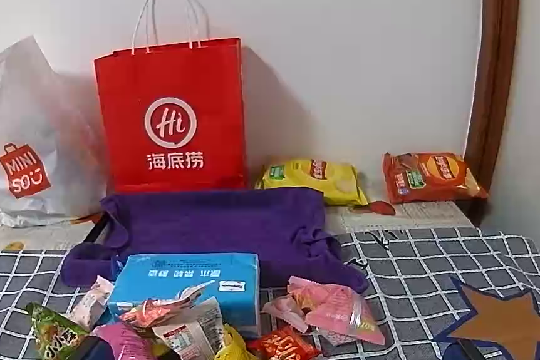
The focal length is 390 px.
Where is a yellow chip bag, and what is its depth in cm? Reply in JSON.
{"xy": [334, 181], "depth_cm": 66.4}
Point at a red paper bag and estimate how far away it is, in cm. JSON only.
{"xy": [171, 102], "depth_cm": 55.6}
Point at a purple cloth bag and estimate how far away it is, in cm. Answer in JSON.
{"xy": [272, 223], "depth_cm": 58.9}
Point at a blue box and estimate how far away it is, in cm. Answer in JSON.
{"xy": [146, 274], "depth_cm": 39.8}
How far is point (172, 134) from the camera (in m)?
0.59
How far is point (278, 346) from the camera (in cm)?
36.4
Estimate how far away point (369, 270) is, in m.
0.49
